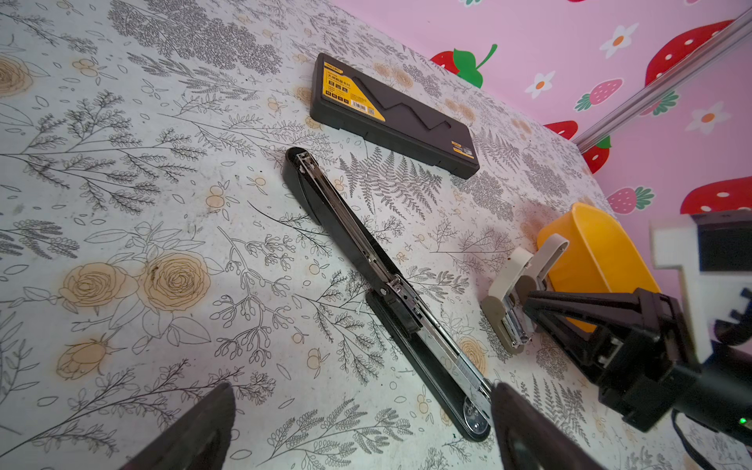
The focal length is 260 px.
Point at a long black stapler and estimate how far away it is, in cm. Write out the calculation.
Position in the image: (455, 380)
Edges: (287, 150), (490, 428)
Span in the image = sqrt((490 - 287)^2 + (428 - 150)^2) = 344 px
Actual span ≈ 28.9 cm
Depth = focal length * actual span / span in the image = 260 * 28.9 / 344 = 21.8 cm
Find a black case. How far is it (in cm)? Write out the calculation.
Position in the image: (416, 131)
Edges: (313, 83), (479, 167)
Span in the image = sqrt((479 - 313)^2 + (167 - 83)^2) = 186 px
Actual span ≈ 24.8 cm
Depth = focal length * actual span / span in the image = 260 * 24.8 / 186 = 34.7 cm
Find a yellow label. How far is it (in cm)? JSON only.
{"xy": [340, 89], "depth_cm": 30.7}
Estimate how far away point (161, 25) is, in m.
0.263
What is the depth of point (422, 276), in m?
0.280
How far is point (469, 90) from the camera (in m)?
0.559
